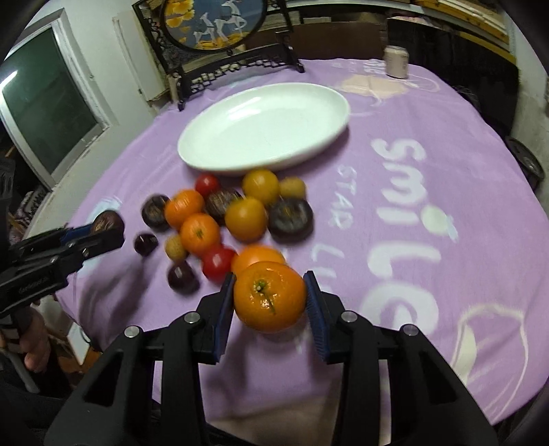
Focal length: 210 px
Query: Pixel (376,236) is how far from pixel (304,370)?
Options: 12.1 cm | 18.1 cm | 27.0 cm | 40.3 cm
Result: 12.1 cm
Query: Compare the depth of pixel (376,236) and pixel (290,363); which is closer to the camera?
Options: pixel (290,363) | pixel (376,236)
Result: pixel (290,363)
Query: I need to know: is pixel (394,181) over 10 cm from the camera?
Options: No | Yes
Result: Yes
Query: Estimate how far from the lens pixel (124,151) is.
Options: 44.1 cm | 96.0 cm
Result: 44.1 cm
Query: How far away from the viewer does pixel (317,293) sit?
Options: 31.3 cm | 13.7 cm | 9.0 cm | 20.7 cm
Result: 9.0 cm
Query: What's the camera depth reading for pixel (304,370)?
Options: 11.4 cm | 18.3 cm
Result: 11.4 cm
